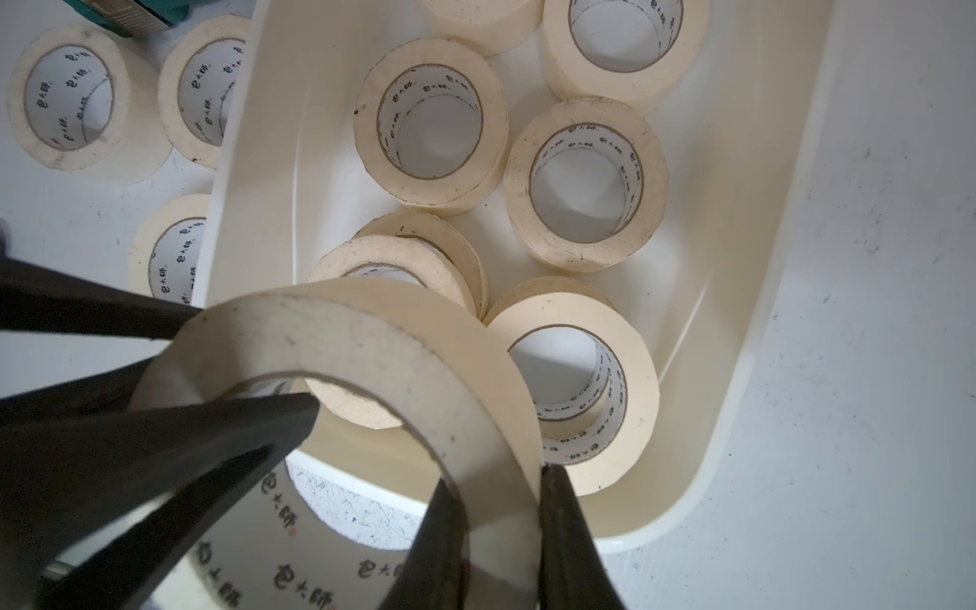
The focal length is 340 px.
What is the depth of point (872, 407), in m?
0.269
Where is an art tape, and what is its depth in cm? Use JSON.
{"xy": [425, 70], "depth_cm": 26.1}
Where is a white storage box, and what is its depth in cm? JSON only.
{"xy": [296, 195], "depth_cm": 27.1}
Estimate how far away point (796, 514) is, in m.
0.271
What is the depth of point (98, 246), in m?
0.309
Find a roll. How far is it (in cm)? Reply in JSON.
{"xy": [595, 123], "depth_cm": 24.9}
